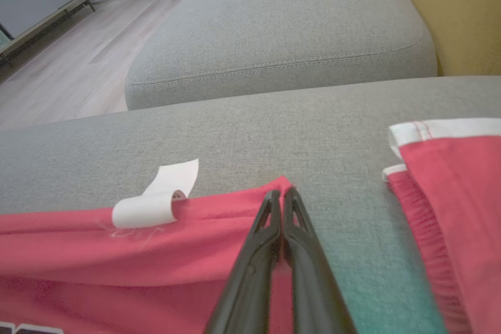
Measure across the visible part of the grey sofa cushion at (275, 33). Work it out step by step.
Physical size ≈ 48.1 cm
Edges: (143, 48), (419, 18)
Apparent size = √((419 − 143)² + (48 − 18)²) = 278 px
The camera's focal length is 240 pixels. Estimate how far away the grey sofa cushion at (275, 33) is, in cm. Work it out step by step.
Distance = focal length × physical size ÷ apparent size = 240 × 48.1 ÷ 278 = 41.5 cm
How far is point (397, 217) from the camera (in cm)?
14.0
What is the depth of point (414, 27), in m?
0.350
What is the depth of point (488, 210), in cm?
8.7
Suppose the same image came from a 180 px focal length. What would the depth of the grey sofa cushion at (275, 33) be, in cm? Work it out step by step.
Distance = focal length × physical size ÷ apparent size = 180 × 48.1 ÷ 278 = 31.1 cm
